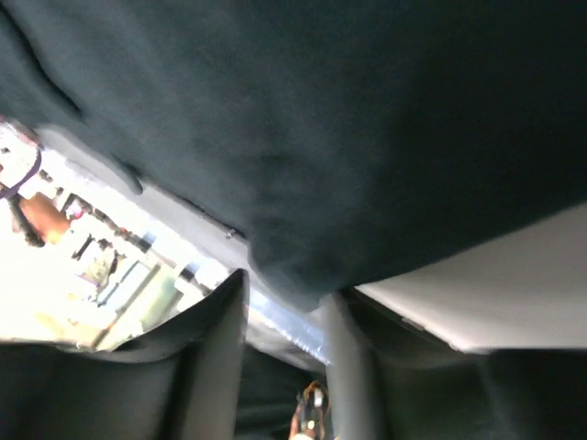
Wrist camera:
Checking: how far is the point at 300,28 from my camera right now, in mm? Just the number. 48
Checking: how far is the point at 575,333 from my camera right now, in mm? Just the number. 80
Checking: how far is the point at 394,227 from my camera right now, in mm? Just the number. 80
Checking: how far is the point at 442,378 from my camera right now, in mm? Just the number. 42
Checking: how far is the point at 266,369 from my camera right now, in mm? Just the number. 1007
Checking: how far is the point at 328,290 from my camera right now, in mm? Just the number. 127
